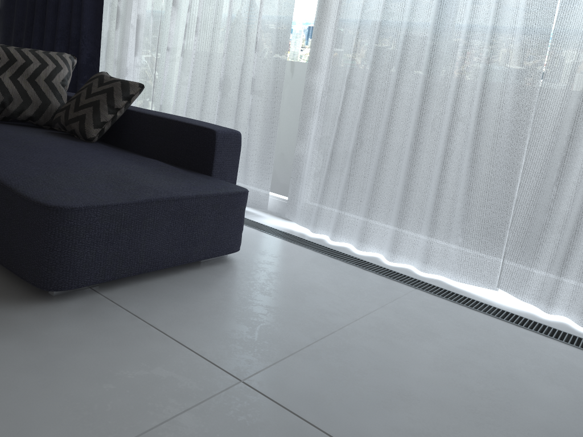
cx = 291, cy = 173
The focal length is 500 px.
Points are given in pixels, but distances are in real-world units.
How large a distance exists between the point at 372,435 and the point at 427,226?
1270 mm

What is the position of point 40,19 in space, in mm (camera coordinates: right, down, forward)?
(-2049, -1264, 4109)

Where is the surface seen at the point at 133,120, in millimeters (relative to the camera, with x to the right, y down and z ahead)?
(-788, -263, 2507)

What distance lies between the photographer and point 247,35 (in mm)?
2883

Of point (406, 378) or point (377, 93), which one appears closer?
point (406, 378)

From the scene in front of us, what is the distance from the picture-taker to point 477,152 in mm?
2064

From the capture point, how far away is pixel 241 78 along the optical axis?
9.57 ft

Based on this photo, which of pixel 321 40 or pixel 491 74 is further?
pixel 321 40

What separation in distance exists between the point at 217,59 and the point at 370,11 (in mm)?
1080

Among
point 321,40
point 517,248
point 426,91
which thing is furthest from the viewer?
point 321,40

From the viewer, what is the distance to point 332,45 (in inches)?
96.1

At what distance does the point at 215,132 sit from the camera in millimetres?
2173

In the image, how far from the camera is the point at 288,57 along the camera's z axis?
9.39 feet

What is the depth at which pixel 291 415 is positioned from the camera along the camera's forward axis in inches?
43.7

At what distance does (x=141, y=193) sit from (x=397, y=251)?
1.20m

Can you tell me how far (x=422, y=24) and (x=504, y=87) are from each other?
470 mm

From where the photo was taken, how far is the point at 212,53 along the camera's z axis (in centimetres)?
306

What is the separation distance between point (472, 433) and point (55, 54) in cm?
275

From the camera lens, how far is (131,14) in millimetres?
3517

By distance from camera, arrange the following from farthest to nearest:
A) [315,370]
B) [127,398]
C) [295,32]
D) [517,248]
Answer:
[295,32] > [517,248] > [315,370] > [127,398]

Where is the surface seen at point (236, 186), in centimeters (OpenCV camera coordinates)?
(-22, 5, 204)

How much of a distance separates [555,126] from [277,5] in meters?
1.58

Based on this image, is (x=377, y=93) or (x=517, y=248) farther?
(x=377, y=93)
